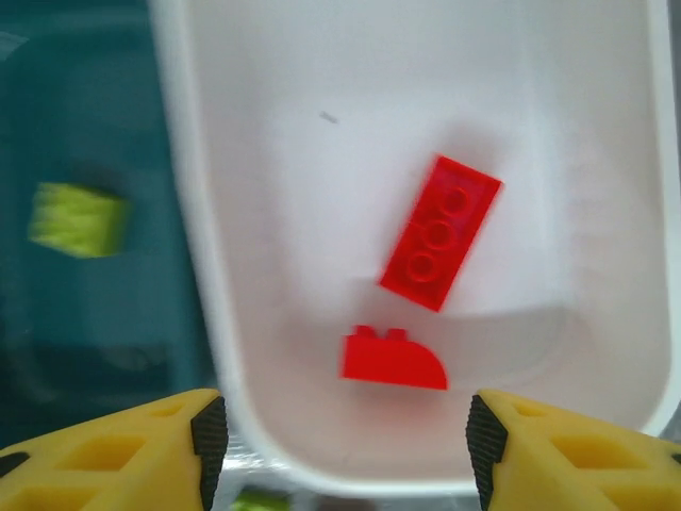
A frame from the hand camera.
<question>Estimate depth: the point at [205, 93].
1. 16.3cm
2. 29.1cm</question>
<answer>1.</answer>
<question>Estimate depth: the point at [271, 326].
1. 19.4cm
2. 12.7cm
3. 5.4cm
4. 8.3cm</question>
<answer>1.</answer>
<question>Estimate depth: the point at [59, 76].
1. 194.0cm
2. 46.9cm
3. 95.4cm
4. 23.1cm</question>
<answer>4.</answer>
<question>Estimate depth: the point at [31, 18].
1. 38.9cm
2. 21.3cm
3. 71.0cm
4. 11.7cm</question>
<answer>2.</answer>
<question>Estimate depth: the point at [88, 326].
1. 24.3cm
2. 48.1cm
3. 95.0cm
4. 187.6cm</question>
<answer>1.</answer>
<question>Estimate depth: the point at [280, 294].
1. 12.1cm
2. 36.1cm
3. 20.9cm</question>
<answer>3.</answer>
<question>Is the point at [368, 76] less than 40cm from the camera?
1. No
2. Yes</question>
<answer>2.</answer>
